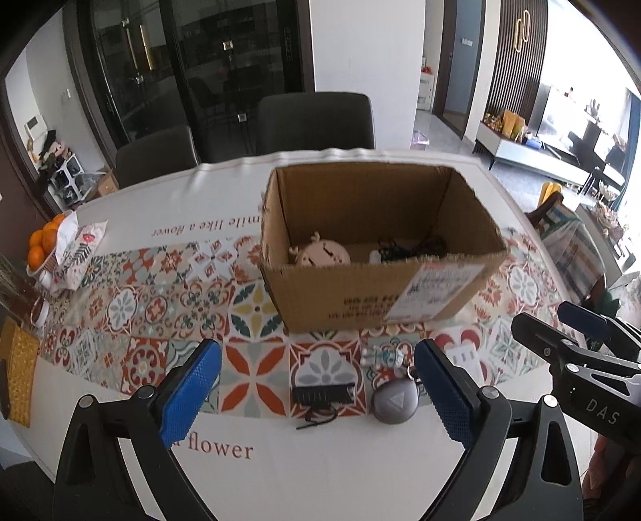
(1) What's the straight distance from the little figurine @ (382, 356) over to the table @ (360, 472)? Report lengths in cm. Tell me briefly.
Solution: Estimated: 14.7 cm.
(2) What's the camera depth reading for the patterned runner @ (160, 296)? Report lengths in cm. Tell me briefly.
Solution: 35.9 cm or so.
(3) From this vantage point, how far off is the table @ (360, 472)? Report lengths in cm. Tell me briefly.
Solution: About 21.1 cm from the camera.
